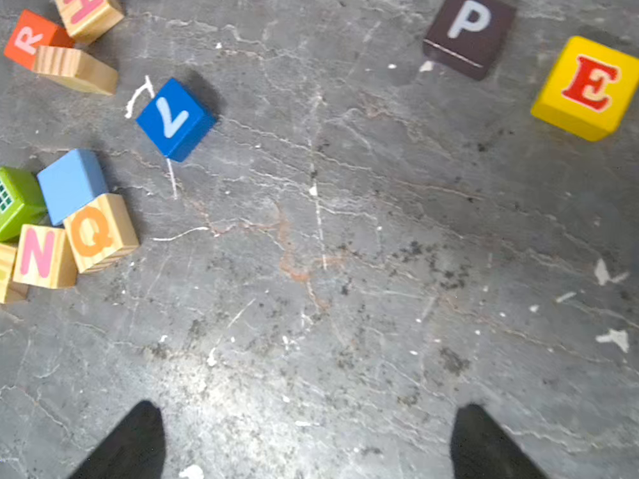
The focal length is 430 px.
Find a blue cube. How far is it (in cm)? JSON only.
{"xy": [176, 121], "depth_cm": 22.0}
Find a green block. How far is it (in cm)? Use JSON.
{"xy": [9, 203], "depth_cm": 23.4}
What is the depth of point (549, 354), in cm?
17.8
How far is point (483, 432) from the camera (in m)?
0.081
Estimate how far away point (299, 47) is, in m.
0.224
